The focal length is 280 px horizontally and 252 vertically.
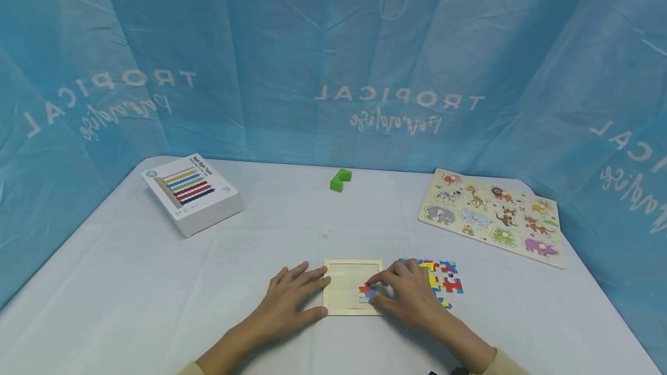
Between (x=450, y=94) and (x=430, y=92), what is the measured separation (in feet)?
0.139

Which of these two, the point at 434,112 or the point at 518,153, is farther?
the point at 518,153

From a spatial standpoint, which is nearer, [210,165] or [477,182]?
[210,165]

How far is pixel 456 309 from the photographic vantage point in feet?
1.560

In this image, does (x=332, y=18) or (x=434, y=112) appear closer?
(x=332, y=18)

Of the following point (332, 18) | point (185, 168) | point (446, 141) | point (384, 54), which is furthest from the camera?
point (446, 141)

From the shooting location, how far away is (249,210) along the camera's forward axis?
2.019 ft

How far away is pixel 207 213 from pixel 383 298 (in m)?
0.363

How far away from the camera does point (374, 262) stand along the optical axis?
53.7cm

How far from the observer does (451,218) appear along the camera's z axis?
2.060ft

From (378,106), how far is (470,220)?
13.96 inches

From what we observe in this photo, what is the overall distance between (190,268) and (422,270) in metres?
0.397

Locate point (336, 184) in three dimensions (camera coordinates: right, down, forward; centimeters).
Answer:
(0.8, -0.8, 67.9)

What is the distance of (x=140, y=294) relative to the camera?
460 mm

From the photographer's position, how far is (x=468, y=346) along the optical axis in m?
0.365

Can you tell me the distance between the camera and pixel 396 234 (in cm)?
59.2

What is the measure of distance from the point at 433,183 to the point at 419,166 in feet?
0.224

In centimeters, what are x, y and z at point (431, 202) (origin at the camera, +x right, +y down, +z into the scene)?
(23.2, 3.8, 66.5)

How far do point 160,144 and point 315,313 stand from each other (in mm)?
610

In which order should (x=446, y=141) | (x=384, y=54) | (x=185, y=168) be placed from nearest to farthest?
1. (x=384, y=54)
2. (x=185, y=168)
3. (x=446, y=141)

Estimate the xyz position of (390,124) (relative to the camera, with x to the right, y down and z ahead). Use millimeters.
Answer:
(138, -169, 684)

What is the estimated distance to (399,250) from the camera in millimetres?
565

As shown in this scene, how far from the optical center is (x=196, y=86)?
62.6 cm
